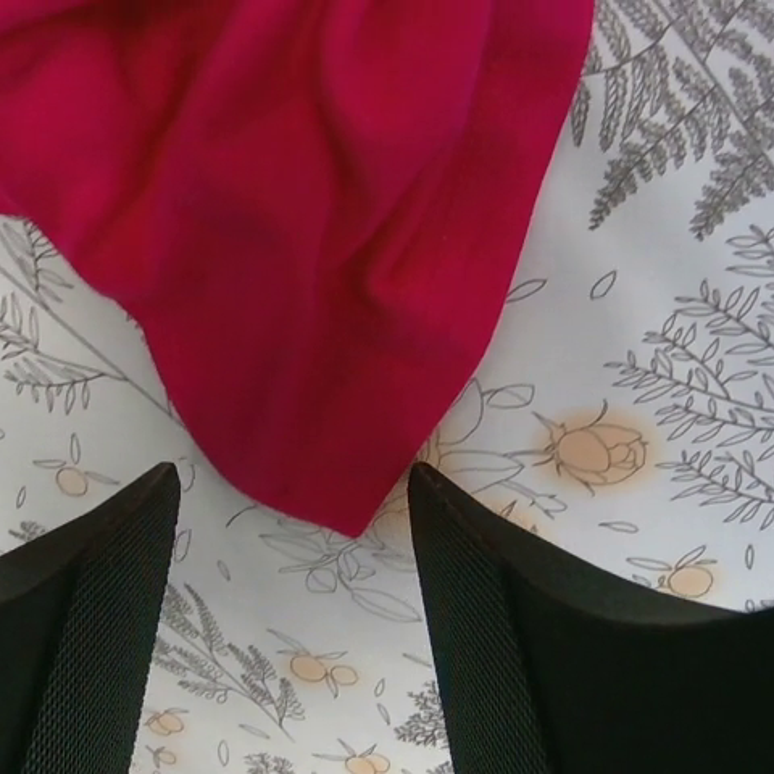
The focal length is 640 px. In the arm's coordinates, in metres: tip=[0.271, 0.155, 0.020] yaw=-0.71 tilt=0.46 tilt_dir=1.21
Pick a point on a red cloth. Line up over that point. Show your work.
Red cloth: pixel (294, 181)
Going straight down, the gripper lands at: (294, 467)
Error right in the image: about 0.004 m
Error up in the image: about 0.068 m
Image right, in the arm's axes = (cos(yaw), sin(yaw)) = (cos(-0.71), sin(-0.71)) = (0.758, -0.652)
Image up, in the arm's axes = (-sin(yaw), cos(yaw)) = (0.652, 0.758)
Move = error right * image right + error up * image up = 0.004 * (0.758, -0.652) + 0.068 * (0.652, 0.758) = (0.047, 0.049) m
Target = tip + move = (0.271, 0.155) + (0.047, 0.049) = (0.318, 0.204) m
Distance to move = sqrt(0.047^2 + 0.049^2) = 0.068 m
Lined up before moving (within 0.02 m)? 0.068 >= 0.02, so no
